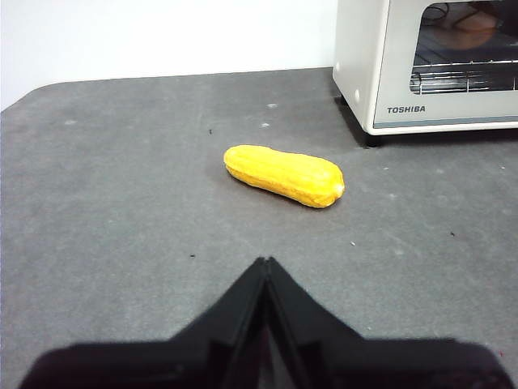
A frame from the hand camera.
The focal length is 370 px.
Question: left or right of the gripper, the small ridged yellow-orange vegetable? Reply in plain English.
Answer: My answer: right.

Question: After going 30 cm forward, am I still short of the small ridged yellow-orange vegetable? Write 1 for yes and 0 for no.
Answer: 0

